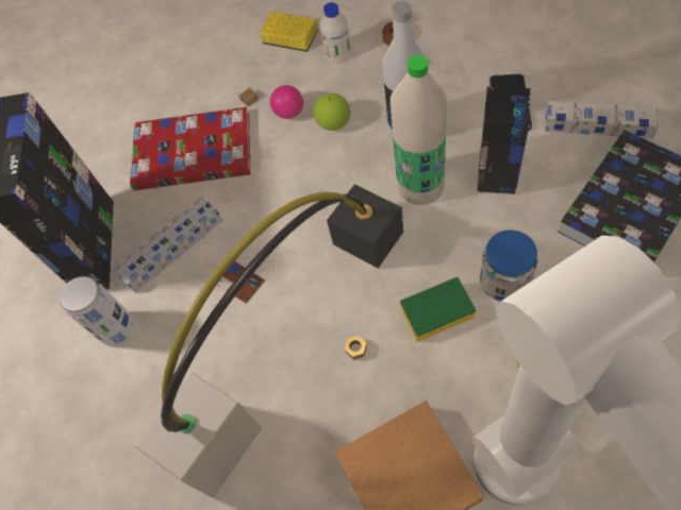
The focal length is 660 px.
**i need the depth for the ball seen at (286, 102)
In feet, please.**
4.2 ft

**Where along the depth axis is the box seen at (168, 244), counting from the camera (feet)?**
3.9 ft

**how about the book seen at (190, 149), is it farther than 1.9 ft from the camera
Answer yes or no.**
Yes

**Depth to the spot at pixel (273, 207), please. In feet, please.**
4.0 ft

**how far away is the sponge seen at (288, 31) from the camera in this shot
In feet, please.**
4.6 ft

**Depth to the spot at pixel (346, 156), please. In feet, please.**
4.2 ft

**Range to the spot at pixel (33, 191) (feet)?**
3.2 ft

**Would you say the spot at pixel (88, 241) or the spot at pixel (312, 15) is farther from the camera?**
The spot at pixel (312, 15)

